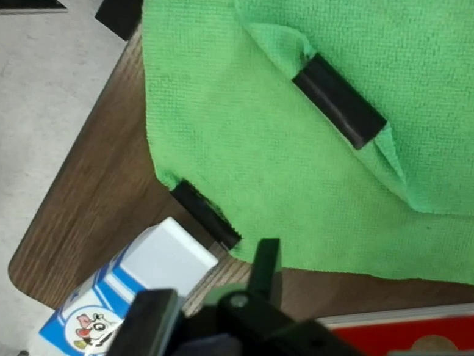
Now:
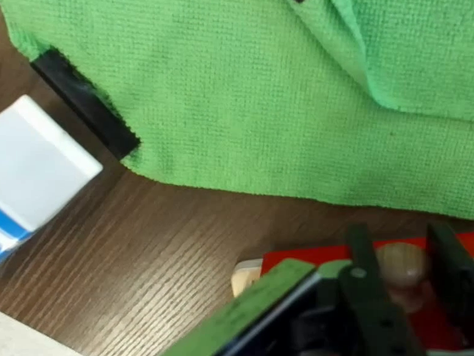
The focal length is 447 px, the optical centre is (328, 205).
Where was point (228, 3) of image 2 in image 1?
[305, 146]
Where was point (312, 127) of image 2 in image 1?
[367, 224]
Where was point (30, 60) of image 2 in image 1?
[170, 189]
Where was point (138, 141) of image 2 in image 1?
[240, 237]
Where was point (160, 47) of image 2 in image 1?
[257, 175]
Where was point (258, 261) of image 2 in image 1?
[327, 319]
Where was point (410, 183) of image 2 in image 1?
[444, 262]
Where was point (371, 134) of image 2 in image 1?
[412, 229]
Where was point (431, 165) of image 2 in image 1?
[460, 249]
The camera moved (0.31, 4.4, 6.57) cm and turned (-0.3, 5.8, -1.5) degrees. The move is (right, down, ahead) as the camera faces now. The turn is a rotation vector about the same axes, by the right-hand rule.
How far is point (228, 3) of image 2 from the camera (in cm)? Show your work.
Same point in image 1: (305, 146)
Lens distortion: small
Without the rotation = (305, 146) rotated by (0.3, -5.8, 1.5) degrees = (261, 142)
Disparity in y = 142 - 3 = 139 px
Pixels from centre = 142 - 205 = -63 px
Depth = (focal length * move down - pixels from centre * move ahead) / disparity = (447 * 4.4 - (-63) * 6.57) / 139 = (1966.8 - (-413.91)) / 139 = 2380.71 / 139 = 17.1 cm
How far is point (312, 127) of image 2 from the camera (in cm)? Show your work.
Same point in image 1: (367, 224)
Lens distortion: small
Without the rotation = (367, 224) rotated by (0.3, -5.8, 1.5) degrees = (321, 222)
Disparity in y = 222 - 127 = 95 px
Pixels from centre = 222 - 205 = 17 px
Depth = (focal length * move down - pixels from centre * move ahead) / disparity = (447 * 4.4 - 17 * 6.57) / 95 = (1966.8 - 111.69) / 95 = 1855.11 / 95 = 19.5 cm
